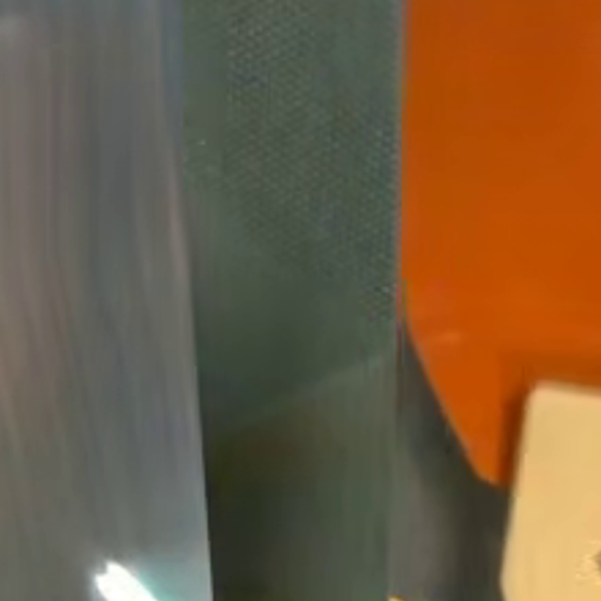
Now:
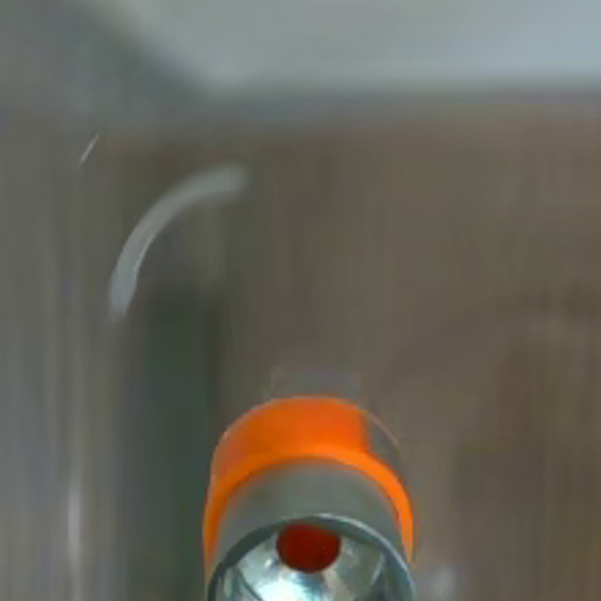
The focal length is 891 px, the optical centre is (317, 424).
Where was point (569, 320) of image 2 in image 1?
out of view
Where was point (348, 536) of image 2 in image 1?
moved
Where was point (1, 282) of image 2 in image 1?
out of view
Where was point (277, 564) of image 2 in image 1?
moved
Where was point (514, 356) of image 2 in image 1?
out of view
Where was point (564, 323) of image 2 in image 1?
out of view
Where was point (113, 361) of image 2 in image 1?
out of view
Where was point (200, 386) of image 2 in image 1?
out of view
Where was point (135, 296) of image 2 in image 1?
out of view
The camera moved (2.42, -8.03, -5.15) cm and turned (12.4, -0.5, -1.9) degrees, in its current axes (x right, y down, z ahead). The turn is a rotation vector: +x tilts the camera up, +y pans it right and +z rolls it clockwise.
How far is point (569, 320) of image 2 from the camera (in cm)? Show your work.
Match in image 1: out of view, so can't triangulate
Estimated depth: about 16.4 cm
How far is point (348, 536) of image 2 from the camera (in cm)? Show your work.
Match in image 1: it moved, so can't triangulate
Estimated depth: about 7.6 cm
